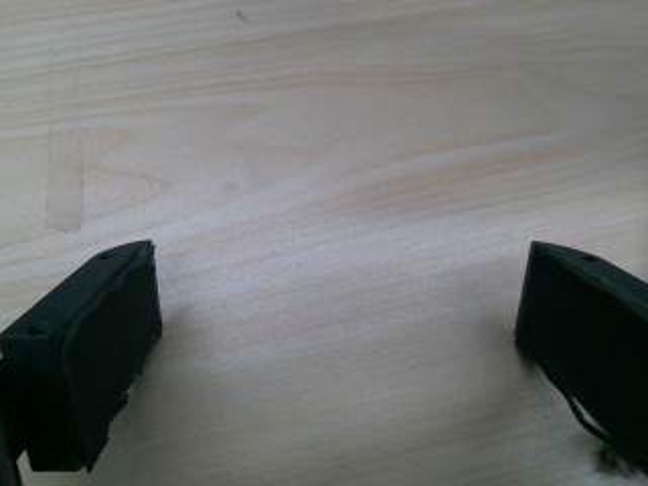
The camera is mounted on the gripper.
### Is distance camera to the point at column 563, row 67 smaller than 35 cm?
yes

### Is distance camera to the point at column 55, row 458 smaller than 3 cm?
no

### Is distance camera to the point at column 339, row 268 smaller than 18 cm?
yes

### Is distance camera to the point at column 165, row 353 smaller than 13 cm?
yes

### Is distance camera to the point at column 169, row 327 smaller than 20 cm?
yes

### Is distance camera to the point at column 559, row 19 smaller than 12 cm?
no

